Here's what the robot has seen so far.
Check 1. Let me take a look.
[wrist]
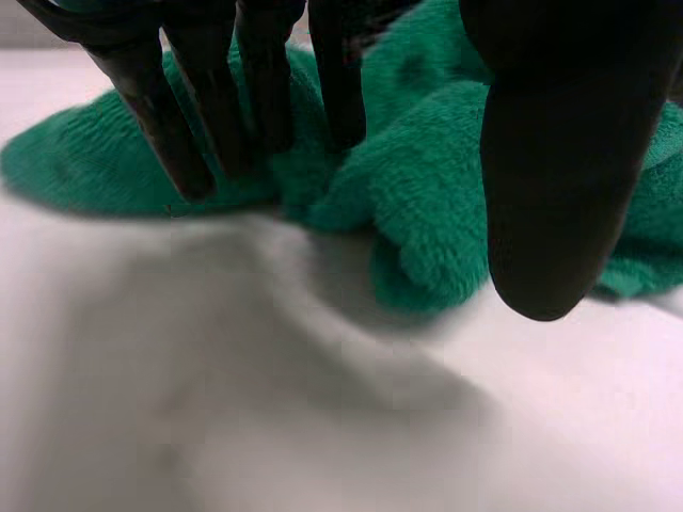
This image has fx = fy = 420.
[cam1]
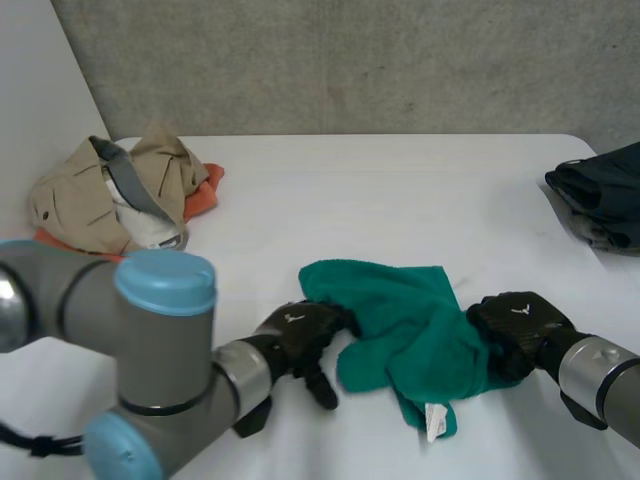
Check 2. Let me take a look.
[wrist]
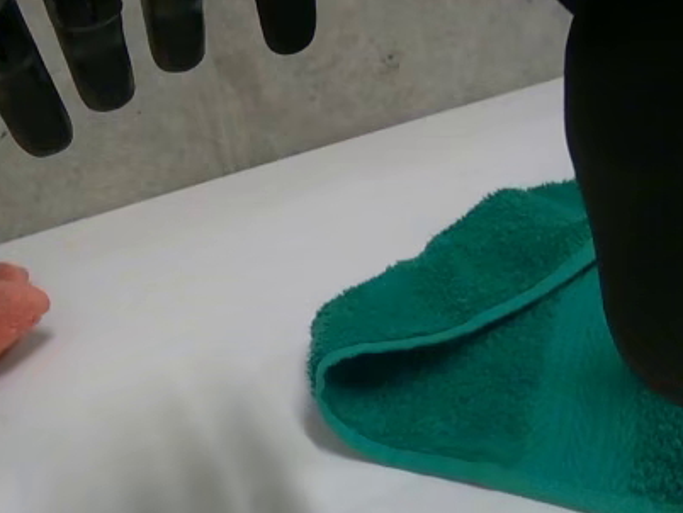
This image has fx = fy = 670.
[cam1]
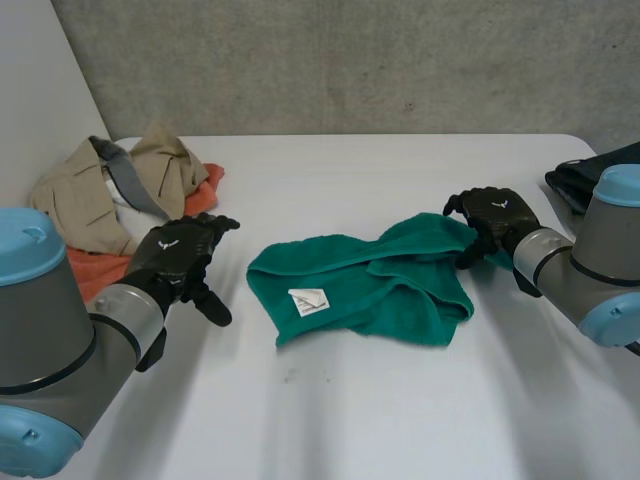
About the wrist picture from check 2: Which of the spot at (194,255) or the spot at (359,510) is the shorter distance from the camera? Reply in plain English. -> That would be the spot at (359,510).
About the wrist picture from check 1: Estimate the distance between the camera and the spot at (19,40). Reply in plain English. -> Somewhere near 22.0 in.
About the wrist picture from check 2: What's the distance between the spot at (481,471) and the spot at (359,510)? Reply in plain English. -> Straight line: 1.8 in.
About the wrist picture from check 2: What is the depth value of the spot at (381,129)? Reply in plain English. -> Roughly 31.6 in from the viewpoint.
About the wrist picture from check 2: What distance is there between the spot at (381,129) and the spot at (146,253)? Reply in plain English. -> 14.9 in or so.
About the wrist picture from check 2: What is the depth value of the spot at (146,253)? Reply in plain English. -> About 20.3 in.
